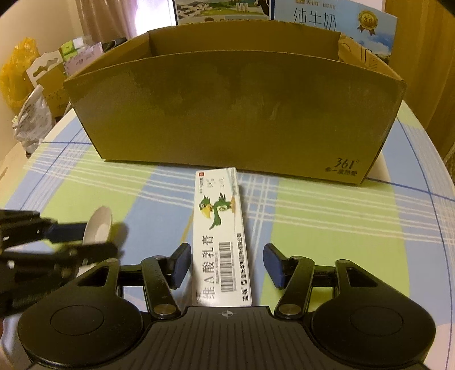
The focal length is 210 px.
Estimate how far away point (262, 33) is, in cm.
25.8
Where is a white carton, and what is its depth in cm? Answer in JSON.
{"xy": [220, 262], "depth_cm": 12.7}
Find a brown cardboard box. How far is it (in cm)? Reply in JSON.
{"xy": [253, 95], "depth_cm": 15.1}
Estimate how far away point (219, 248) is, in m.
0.13
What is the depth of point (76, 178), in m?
0.25
